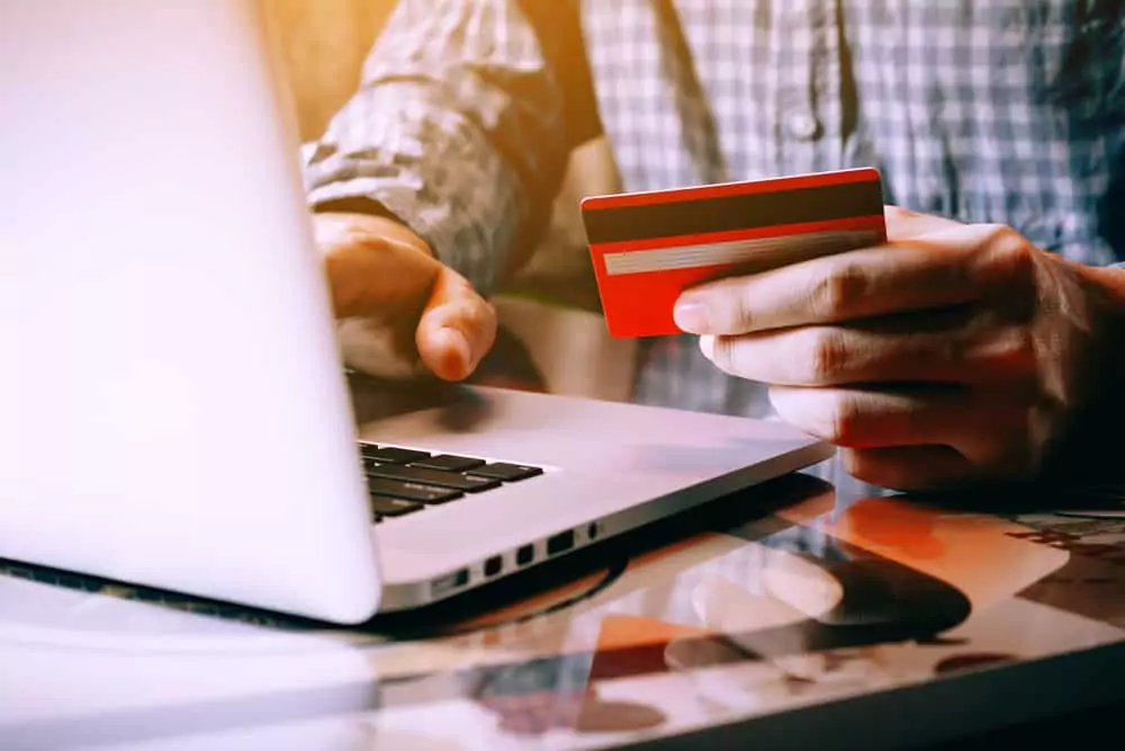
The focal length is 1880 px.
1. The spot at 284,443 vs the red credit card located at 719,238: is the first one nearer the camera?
yes
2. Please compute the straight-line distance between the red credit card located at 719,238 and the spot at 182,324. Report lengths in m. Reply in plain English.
It comes to 0.174 m.
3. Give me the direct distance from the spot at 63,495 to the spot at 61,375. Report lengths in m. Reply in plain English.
That's roughly 0.034 m.
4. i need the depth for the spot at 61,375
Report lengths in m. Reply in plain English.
Around 0.439 m.
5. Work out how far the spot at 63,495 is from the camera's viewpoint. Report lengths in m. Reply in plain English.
Roughly 0.456 m.
